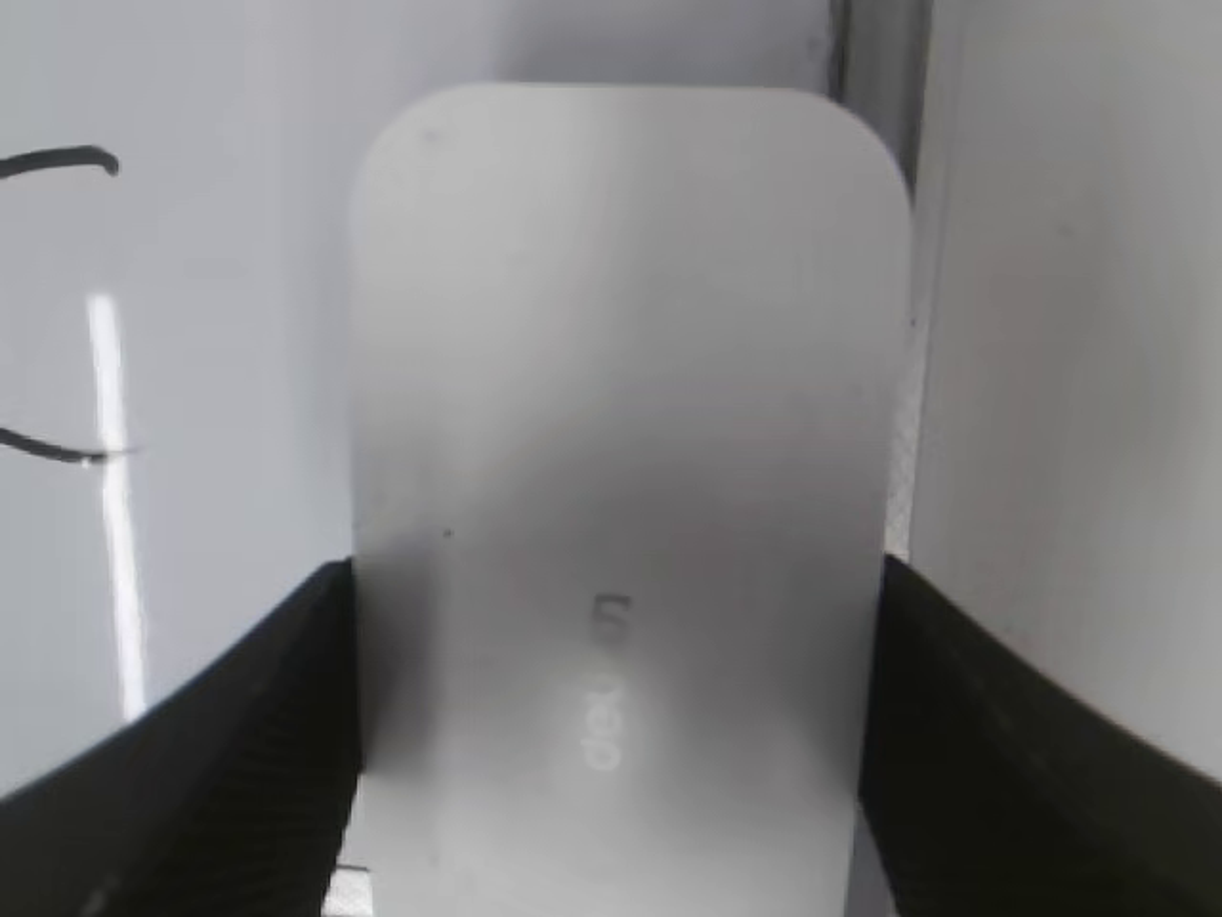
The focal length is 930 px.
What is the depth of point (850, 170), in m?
0.10
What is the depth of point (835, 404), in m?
0.10
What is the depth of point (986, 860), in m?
0.08
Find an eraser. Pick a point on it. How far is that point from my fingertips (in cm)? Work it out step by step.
Where the fingertips would meet: at (606, 619), depth ≈ 12.1 cm
Eraser: at (621, 516), depth ≈ 10.3 cm
Forward = object depth - fingertip depth = 10.3 - 12.1 = -1.8 cm
Right of the fingertips ≈ 0.2 cm
Down from the fingertips ≈ -1.5 cm
Total distance = √(forward² + right² + down²) = √((-1.8)² + 0.2² + (-1.5)²) = 2.4 cm
